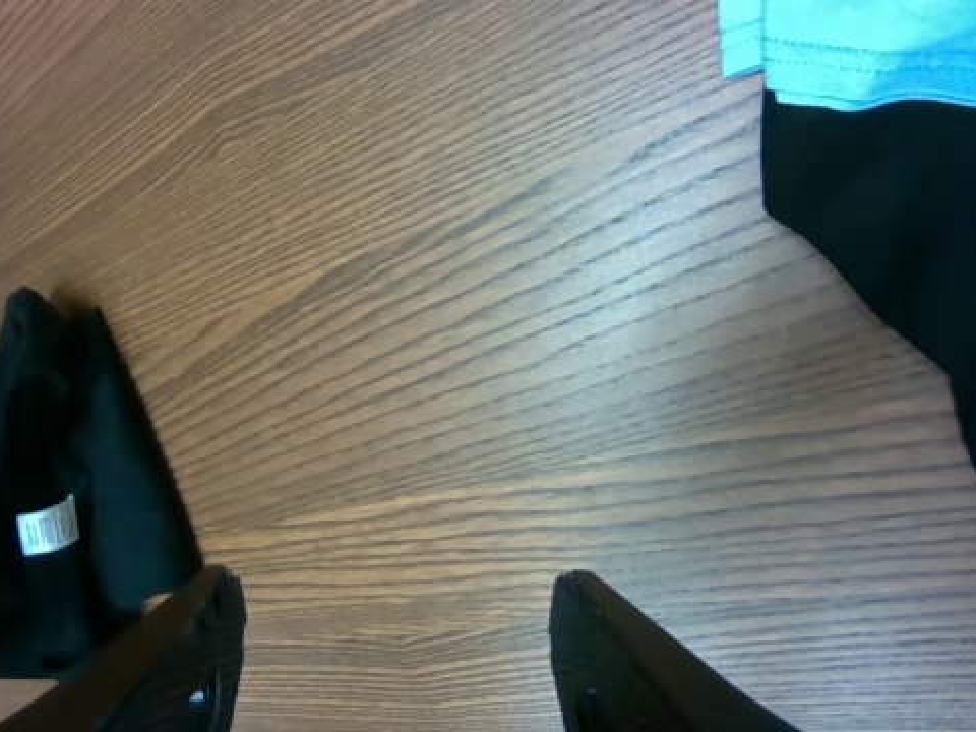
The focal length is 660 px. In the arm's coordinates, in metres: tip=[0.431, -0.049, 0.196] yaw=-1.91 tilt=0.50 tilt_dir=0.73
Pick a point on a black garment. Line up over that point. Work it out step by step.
Black garment: at (909, 181)
Spot straight below the gripper: (608, 362)
Gap right in the image ≈ 0.090 m
Gap up in the image ≈ 0.069 m
Image right, in the arm's axes = (cos(yaw), sin(yaw)) = (cos(-1.91), sin(-1.91)) = (-0.333, -0.943)
Image up, in the arm's axes = (-sin(yaw), cos(yaw)) = (0.943, -0.333)
Move = gap right × image right + gap up × image up = 0.090 × (-0.333, -0.943) + 0.069 × (0.943, -0.333) = (0.035, -0.108) m
Target = tip + move = (0.431, -0.049) + (0.035, -0.108) = (0.466, -0.157) m
Distance to move = √(0.035² + (-0.108)²) = 0.114 m
Lined up before the move (within 0.02 m)? 0.114 ≥ 0.02, so no
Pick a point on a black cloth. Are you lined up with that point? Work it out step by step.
Black cloth: at (31, 413)
Spot straight below the gripper: (608, 362)
Gap right in the image ≈ -0.320 m
Gap up in the image ≈ -0.052 m
Image right, in the arm's axes = (cos(yaw), sin(yaw)) = (cos(-1.91), sin(-1.91)) = (-0.333, -0.943)
Image up, in the arm's axes = (-sin(yaw), cos(yaw)) = (0.943, -0.333)
Move = gap right × image right + gap up × image up = -0.320 × (-0.333, -0.943) + (-0.052) × (0.943, -0.333) = (0.058, 0.319) m
Target = tip + move = (0.431, -0.049) + (0.058, 0.319) = (0.489, 0.270) m
Distance to move = √(0.058² + 0.319²) = 0.324 m
Lined up (within 0.02 m)? 0.324 ≥ 0.02, so no
